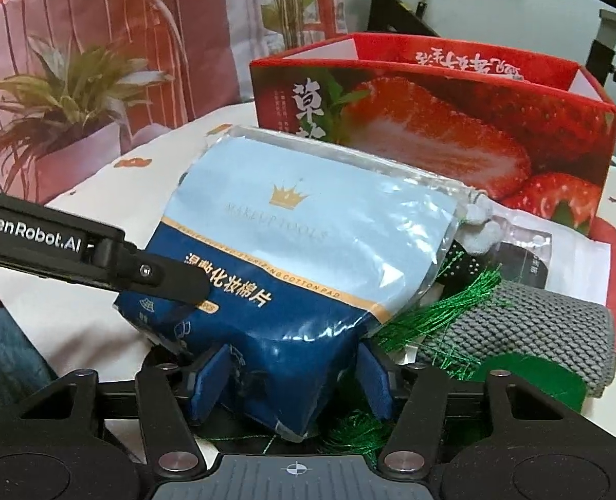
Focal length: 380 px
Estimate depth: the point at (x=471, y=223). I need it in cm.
19.9 cm from the camera.
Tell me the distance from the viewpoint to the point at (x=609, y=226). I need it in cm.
About 28.6 cm from the camera.
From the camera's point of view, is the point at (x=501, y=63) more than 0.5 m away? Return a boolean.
False
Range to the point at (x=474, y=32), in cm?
The camera is 99.7 cm from the point at (x=474, y=32).
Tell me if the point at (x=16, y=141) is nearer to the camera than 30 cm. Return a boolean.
False
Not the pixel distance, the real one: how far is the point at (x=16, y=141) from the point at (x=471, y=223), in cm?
I'd say 50.1 cm.
